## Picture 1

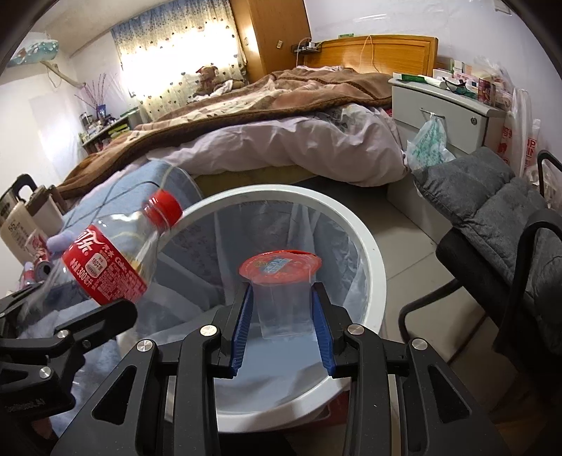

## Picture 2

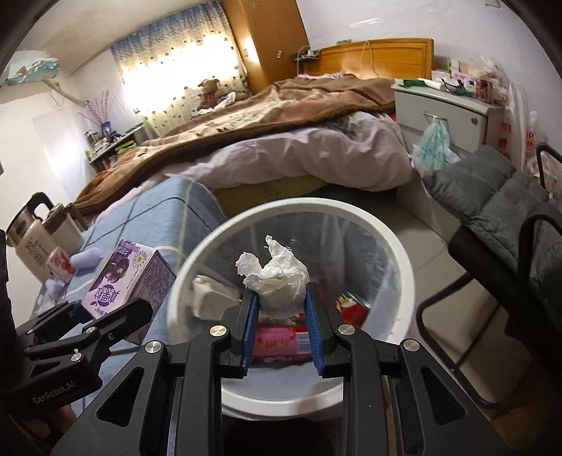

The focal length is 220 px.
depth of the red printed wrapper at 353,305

about 9.3 inches

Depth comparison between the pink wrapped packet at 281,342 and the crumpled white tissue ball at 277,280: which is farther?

the pink wrapped packet

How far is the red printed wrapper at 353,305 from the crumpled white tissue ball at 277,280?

about 6.5 inches

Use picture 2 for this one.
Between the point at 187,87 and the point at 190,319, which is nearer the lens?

the point at 190,319

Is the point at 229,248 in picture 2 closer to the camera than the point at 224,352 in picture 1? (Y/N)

N

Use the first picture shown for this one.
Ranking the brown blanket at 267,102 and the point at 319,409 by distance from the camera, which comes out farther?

the brown blanket at 267,102

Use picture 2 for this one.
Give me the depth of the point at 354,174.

about 28.3 inches

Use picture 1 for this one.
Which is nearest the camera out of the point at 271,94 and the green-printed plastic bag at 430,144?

the green-printed plastic bag at 430,144

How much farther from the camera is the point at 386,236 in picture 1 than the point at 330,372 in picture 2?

28.8 inches

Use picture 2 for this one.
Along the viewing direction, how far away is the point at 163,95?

about 77.2 inches

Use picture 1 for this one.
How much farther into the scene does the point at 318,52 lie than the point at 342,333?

about 49.4 inches

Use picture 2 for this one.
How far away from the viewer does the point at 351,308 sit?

about 9.3 inches

